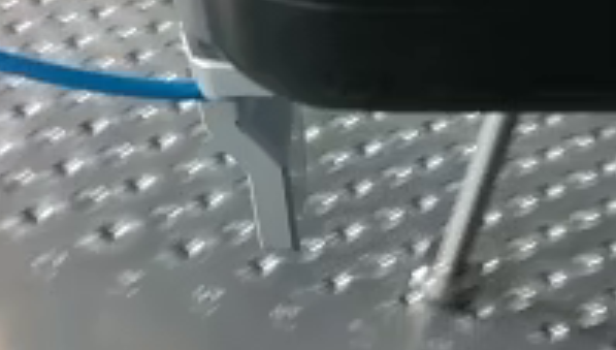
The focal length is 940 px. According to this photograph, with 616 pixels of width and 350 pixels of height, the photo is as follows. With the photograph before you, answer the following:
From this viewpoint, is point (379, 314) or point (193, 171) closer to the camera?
point (379, 314)

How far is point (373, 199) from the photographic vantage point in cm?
28.0

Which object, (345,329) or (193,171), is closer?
(345,329)

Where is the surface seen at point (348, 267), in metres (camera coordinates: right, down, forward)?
(0.011, 0.025, 0.257)

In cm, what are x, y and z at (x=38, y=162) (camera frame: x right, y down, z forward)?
(-7.5, -0.3, 27.0)

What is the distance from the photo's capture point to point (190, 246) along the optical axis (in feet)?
0.83

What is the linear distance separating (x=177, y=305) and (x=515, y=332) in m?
0.09

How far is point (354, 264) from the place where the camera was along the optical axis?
25.8 centimetres

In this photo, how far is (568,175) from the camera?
0.30 m

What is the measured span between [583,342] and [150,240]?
0.12 meters

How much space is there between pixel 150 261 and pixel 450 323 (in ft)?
0.26

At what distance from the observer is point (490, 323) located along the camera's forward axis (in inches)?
9.78

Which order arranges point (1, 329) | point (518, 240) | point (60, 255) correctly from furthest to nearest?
point (518, 240), point (60, 255), point (1, 329)

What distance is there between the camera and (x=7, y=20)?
12.65 inches

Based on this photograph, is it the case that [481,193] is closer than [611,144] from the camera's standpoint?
Yes

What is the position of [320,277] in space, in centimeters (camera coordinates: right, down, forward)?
(0.3, 2.7, 25.2)

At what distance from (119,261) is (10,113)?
0.222 ft

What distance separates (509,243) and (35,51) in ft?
0.53

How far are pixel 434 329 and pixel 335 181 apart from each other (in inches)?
2.40

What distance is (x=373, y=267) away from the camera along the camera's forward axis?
0.845 ft

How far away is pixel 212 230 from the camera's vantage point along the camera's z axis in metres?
0.26

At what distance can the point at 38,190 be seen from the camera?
26.2cm

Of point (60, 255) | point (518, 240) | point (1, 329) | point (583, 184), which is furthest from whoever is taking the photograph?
point (583, 184)
